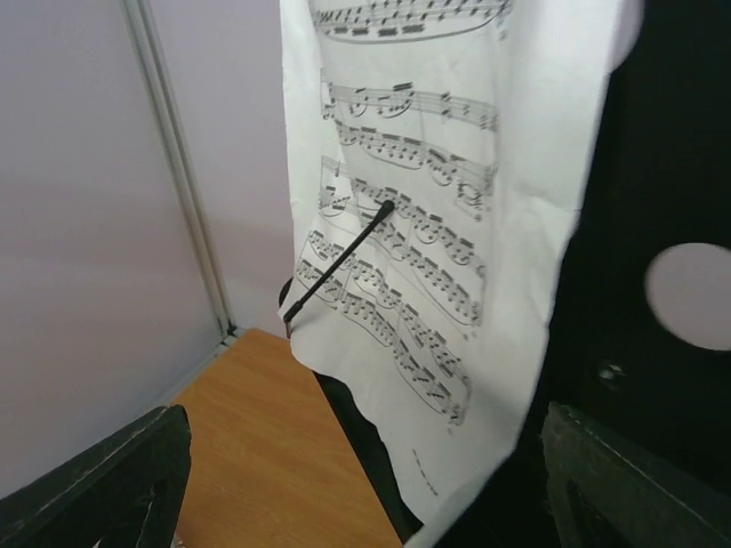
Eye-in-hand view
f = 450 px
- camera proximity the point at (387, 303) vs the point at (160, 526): The point at (160, 526)
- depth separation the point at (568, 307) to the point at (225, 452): 596 millimetres
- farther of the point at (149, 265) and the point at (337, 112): The point at (149, 265)
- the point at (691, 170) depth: 92 millimetres
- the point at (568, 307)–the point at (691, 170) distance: 45 millimetres
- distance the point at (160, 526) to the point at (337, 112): 178 millimetres
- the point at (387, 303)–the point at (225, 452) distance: 615 millimetres
